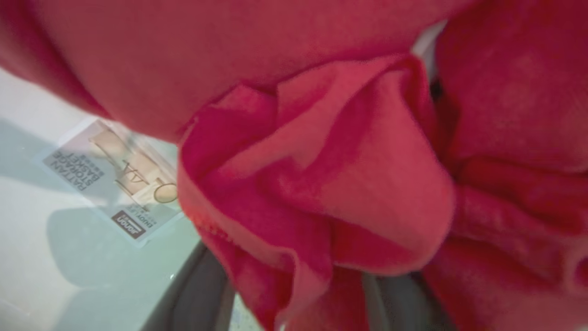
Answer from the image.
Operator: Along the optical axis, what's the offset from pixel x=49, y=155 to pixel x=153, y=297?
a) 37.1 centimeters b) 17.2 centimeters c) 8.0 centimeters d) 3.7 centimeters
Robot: d
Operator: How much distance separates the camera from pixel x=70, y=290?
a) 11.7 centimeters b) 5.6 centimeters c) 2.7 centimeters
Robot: a
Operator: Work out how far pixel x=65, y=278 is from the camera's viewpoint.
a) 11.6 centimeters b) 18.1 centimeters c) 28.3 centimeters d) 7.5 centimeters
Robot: a
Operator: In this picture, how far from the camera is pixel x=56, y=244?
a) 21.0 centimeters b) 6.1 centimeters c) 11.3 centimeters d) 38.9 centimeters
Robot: c
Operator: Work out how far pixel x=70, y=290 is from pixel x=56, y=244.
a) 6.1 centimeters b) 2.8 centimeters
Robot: b
